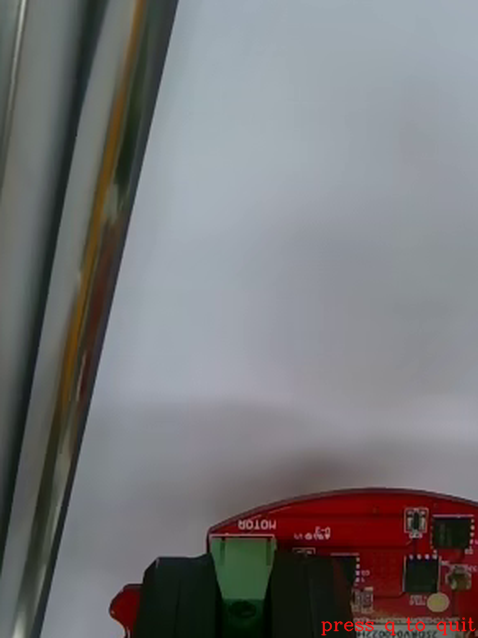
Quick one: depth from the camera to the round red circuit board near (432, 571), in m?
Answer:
approximately 0.121 meters
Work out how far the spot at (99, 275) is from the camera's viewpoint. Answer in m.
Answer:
approximately 0.120 meters
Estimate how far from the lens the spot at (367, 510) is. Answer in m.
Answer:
approximately 0.118 meters
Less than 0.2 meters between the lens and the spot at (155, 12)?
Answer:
yes
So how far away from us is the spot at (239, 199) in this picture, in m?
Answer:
approximately 0.118 meters
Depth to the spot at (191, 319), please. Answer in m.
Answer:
approximately 0.127 meters
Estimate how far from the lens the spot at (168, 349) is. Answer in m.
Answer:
approximately 0.130 meters
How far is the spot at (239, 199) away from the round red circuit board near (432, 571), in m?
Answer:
approximately 0.077 meters
